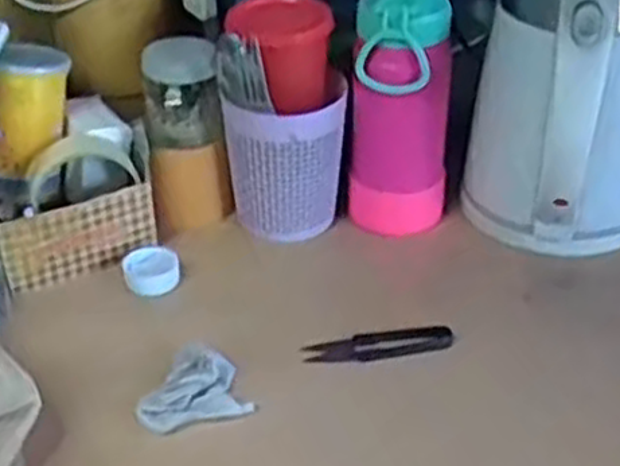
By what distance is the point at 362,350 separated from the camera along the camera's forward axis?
64.5 centimetres

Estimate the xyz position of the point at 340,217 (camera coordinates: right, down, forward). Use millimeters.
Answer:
(26, -13, 782)

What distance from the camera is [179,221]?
30.29 inches

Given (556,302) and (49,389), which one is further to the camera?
(556,302)

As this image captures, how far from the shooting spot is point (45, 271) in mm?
701

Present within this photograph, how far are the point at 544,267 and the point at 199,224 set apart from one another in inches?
10.95

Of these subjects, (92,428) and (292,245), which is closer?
(92,428)

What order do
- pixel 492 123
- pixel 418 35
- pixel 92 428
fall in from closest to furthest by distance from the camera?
pixel 92 428 < pixel 418 35 < pixel 492 123

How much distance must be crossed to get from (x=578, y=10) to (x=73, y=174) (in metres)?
0.404

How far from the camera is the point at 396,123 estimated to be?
0.725 metres

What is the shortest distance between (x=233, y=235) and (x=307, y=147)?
10.8 centimetres

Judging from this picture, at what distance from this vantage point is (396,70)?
27.14 inches

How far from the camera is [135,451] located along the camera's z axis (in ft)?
1.861

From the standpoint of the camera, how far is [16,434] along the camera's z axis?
52.4cm

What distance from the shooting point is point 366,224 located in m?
0.782

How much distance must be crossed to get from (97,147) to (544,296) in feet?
1.182

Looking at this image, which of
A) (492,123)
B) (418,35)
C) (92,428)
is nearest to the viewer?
(92,428)

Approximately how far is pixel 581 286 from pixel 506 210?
91 millimetres

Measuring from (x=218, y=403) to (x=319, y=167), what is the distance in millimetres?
233

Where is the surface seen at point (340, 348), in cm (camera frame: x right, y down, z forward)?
(2.1, 8.0, 64.9)

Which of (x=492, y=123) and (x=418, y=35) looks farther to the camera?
(x=492, y=123)

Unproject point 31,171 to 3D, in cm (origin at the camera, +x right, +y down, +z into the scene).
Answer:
(-22.2, -4.9, 73.6)

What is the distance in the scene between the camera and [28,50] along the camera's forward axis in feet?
2.392
